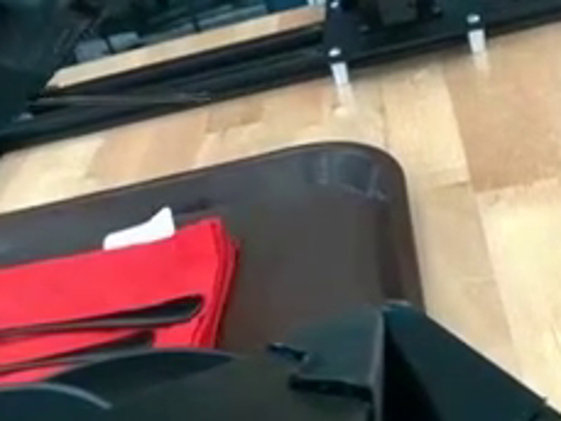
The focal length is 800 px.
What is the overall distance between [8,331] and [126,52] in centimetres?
41.1

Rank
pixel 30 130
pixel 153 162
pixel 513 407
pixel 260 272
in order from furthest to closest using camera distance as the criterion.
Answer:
pixel 30 130, pixel 153 162, pixel 260 272, pixel 513 407

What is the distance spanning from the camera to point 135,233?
0.48m

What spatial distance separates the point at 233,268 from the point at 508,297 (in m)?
0.15

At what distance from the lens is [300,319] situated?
402 mm

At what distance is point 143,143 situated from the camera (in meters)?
0.64

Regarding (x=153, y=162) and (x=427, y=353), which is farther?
(x=153, y=162)

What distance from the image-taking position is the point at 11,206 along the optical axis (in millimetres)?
612

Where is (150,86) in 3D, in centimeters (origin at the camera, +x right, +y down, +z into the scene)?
(-11.5, -11.0, 70.2)

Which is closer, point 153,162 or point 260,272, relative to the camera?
point 260,272

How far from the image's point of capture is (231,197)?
0.51 m

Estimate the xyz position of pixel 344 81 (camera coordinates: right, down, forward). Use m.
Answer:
(0.049, -0.101, 0.621)

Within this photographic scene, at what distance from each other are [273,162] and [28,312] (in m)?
0.17

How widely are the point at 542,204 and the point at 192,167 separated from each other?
25.6 centimetres

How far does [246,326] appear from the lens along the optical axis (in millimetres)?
411

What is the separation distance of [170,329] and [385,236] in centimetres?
12.3

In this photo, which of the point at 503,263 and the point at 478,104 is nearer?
the point at 503,263

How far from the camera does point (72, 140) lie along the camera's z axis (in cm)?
68.3

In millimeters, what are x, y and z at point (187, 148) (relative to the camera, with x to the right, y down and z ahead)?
(-71, -48, 606)

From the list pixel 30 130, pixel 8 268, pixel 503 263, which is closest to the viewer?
pixel 503 263

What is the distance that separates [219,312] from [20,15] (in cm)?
18.4

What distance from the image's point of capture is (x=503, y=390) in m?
0.08

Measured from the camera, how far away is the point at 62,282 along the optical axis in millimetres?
469
